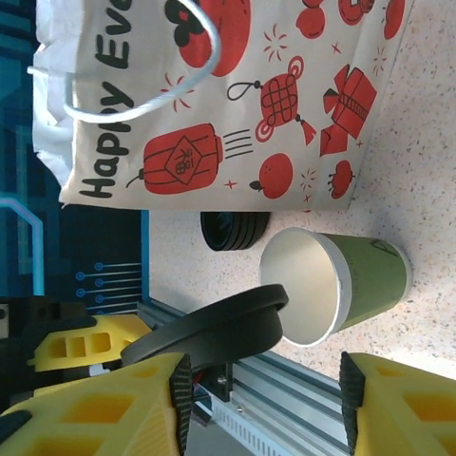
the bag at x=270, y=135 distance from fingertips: 21.3 cm
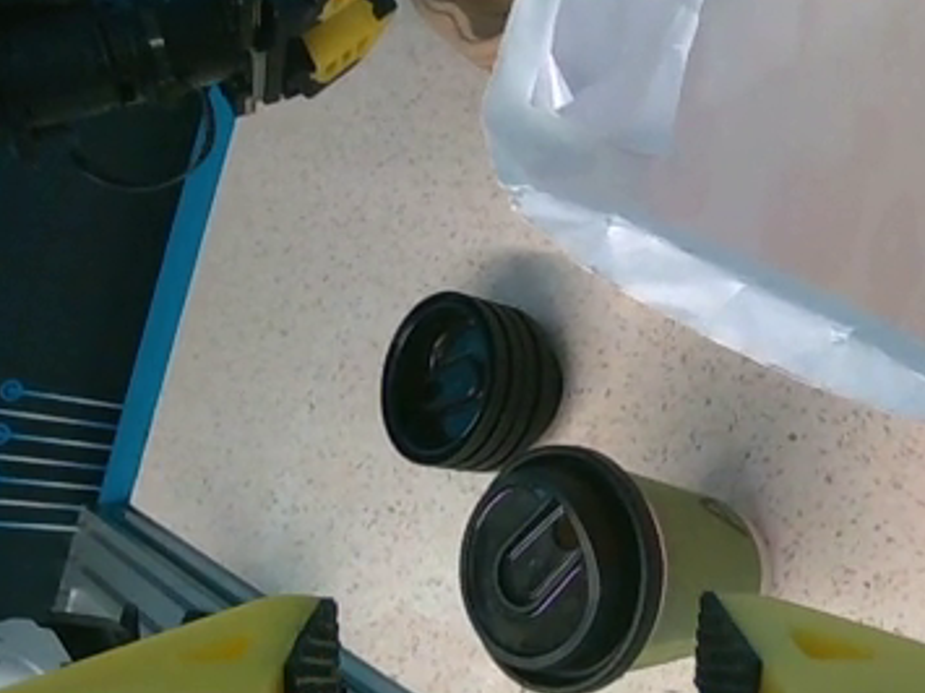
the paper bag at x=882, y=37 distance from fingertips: 27.0 cm
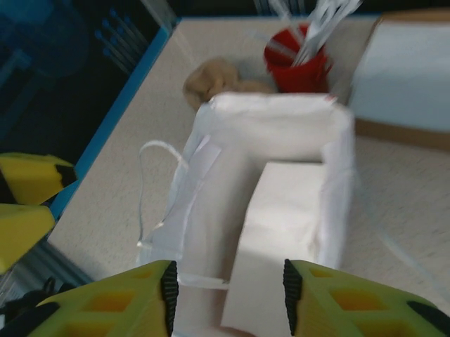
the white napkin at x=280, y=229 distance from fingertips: 22.1 cm
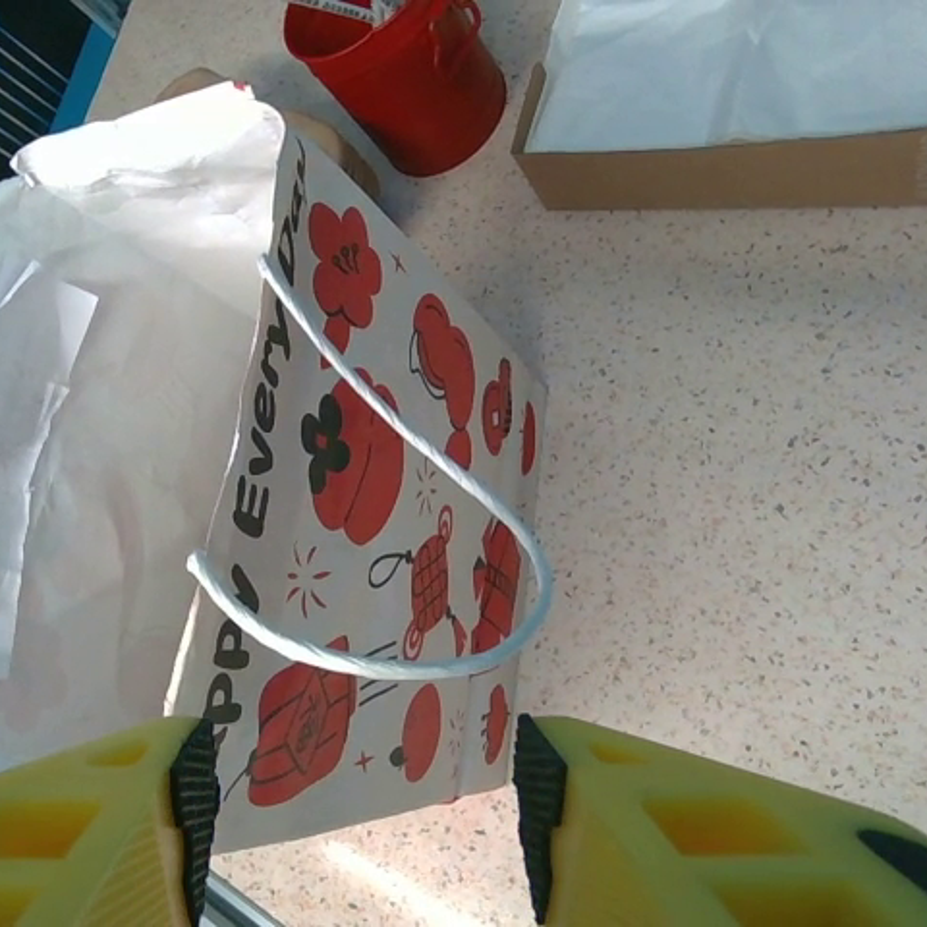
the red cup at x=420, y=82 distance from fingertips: 43.0 cm
